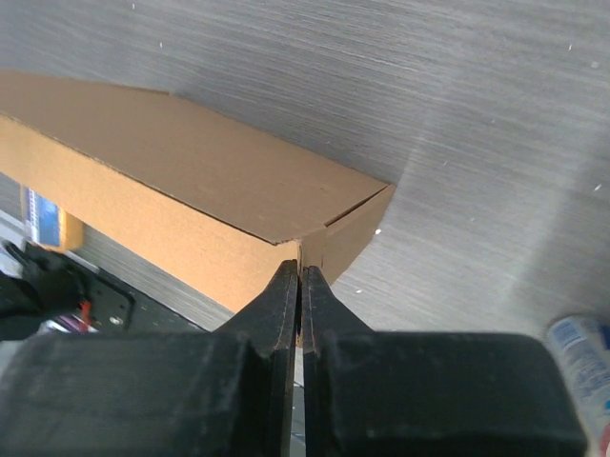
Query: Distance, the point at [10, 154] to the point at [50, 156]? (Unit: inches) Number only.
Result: 1.5
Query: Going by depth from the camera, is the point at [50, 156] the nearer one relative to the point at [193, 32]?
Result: yes
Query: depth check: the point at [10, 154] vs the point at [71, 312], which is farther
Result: point at [71, 312]
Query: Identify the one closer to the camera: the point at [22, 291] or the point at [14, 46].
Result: point at [22, 291]
